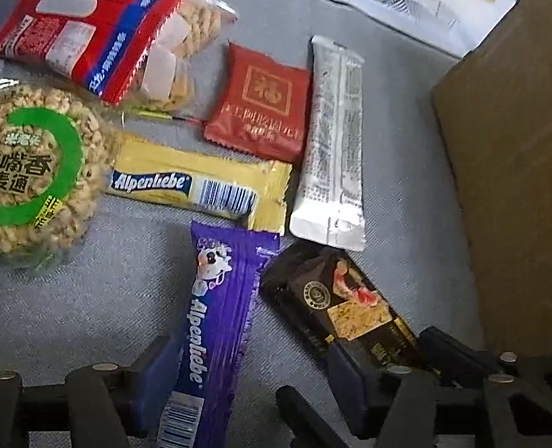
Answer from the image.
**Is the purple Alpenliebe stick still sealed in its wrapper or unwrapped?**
Still in its wrapper

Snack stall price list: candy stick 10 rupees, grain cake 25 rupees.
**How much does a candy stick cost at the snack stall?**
A candy stick costs 10 rupees.

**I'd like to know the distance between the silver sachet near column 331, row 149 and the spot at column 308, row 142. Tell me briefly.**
Best guess: 1.3 cm.

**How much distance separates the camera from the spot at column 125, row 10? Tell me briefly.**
I'd say 18.4 cm.

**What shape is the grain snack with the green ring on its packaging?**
Round, like a disc

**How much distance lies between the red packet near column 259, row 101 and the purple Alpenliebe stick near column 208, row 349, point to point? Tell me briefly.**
About 14.5 cm apart.

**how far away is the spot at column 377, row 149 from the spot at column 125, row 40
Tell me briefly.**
roughly 16.5 cm

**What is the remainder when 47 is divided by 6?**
The remainder is 5.

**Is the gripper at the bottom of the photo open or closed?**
Open

